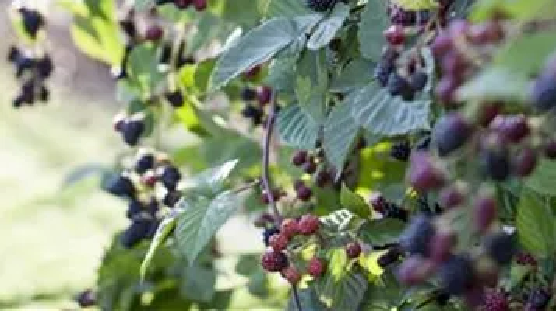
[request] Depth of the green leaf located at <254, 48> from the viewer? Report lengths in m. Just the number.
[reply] 1.66
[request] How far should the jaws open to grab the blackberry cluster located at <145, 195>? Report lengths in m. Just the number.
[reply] 0.06
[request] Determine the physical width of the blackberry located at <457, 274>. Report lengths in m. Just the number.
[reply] 0.02
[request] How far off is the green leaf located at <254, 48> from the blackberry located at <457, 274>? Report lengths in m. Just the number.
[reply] 0.37
